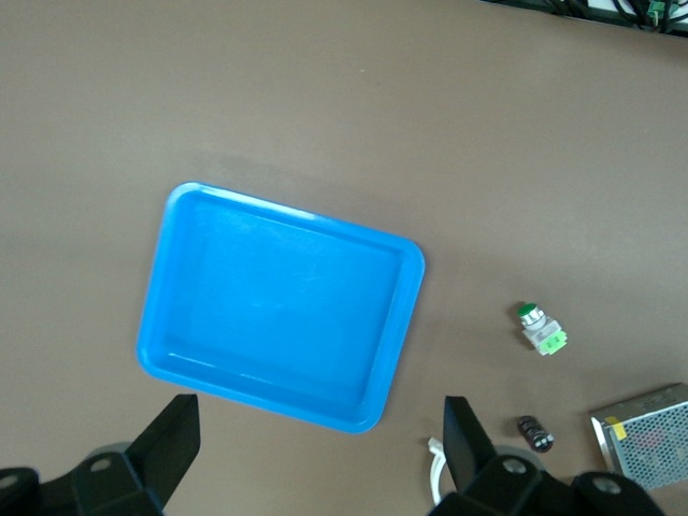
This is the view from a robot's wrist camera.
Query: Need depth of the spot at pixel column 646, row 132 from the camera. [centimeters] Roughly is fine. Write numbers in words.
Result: Fifty-two centimetres
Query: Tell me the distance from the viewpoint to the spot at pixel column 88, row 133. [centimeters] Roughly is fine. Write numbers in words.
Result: Fifty-four centimetres
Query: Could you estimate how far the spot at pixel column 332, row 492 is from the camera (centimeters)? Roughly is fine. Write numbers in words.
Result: Fifty-nine centimetres
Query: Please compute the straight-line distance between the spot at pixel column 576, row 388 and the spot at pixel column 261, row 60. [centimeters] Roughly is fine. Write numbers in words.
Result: Sixty centimetres
